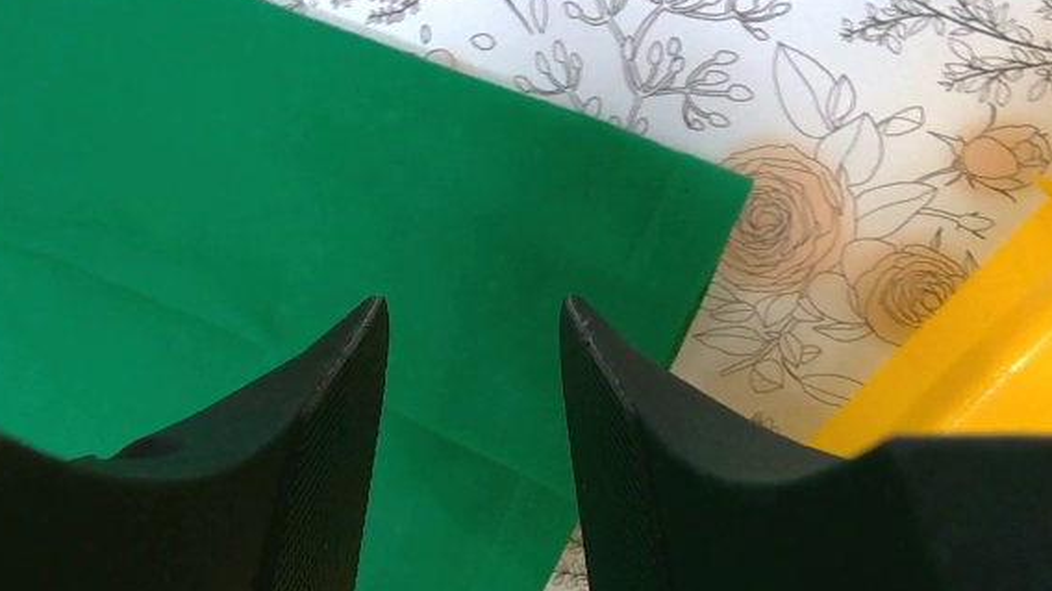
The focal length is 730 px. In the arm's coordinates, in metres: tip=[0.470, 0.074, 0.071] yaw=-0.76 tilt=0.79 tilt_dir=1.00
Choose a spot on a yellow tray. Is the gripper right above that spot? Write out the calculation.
Yellow tray: pixel (986, 367)
Going straight down, the gripper lands at: (510, 271)
Error right in the picture ≈ 0.094 m
Error up in the picture ≈ -0.005 m
Picture right, in the arm's axes = (cos(yaw), sin(yaw)) = (cos(-0.76), sin(-0.76)) = (0.725, -0.689)
Picture up, in the arm's axes = (-sin(yaw), cos(yaw)) = (0.689, 0.725)
Move = error right * picture right + error up * picture up = 0.094 * (0.725, -0.689) + (-0.005) * (0.689, 0.725) = (0.065, -0.068) m
Target = tip + move = (0.470, 0.074) + (0.065, -0.068) = (0.535, 0.006) m
Distance to move = sqrt(0.065^2 + (-0.068)^2) = 0.094 m
Lined up (within 0.02 m)? 0.094 >= 0.02, so no
